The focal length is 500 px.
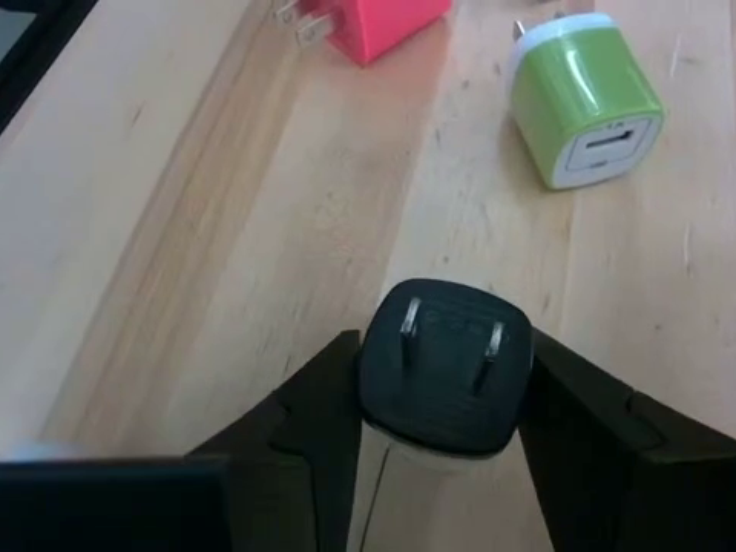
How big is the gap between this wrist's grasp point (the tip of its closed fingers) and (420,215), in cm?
4.7

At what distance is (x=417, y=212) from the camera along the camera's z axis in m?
0.141

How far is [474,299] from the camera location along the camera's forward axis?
9.0 cm

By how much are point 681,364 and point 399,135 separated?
0.326 ft

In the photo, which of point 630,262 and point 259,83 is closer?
point 630,262

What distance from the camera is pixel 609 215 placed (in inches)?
5.22

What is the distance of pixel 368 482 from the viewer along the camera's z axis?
4.47 inches

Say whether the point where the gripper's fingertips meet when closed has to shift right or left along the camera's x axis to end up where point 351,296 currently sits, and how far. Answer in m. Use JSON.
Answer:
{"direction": "left", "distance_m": 0.022}

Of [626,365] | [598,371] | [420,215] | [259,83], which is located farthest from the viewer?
[259,83]

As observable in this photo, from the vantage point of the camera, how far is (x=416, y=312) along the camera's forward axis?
3.52 inches

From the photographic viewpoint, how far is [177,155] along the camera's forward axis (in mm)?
161

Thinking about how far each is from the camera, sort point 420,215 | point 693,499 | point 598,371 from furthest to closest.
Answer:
point 420,215 → point 598,371 → point 693,499

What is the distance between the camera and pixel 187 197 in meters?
0.154

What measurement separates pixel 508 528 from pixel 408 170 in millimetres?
97

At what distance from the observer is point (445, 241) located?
13.6 centimetres

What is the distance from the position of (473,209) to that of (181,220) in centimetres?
8.5

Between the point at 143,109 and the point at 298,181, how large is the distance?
0.065 metres

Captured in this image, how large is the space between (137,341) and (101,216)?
44 mm

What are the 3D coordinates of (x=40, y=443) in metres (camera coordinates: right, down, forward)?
(-0.081, 0.042, 0.128)

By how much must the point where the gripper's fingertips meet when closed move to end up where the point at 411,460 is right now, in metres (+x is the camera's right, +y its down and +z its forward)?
(-0.007, 0.025, 0.006)

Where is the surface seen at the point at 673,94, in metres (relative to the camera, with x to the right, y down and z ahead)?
(0.094, -0.056, 0.146)

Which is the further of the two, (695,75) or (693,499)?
(695,75)

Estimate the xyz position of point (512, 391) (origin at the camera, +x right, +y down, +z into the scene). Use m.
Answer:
(0.024, 0.019, 0.083)

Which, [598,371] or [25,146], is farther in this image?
[25,146]

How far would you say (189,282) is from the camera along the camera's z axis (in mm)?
142

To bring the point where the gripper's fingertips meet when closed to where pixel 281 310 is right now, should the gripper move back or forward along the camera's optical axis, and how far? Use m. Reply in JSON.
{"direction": "forward", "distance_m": 0.026}

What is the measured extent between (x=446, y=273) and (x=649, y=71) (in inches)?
3.76
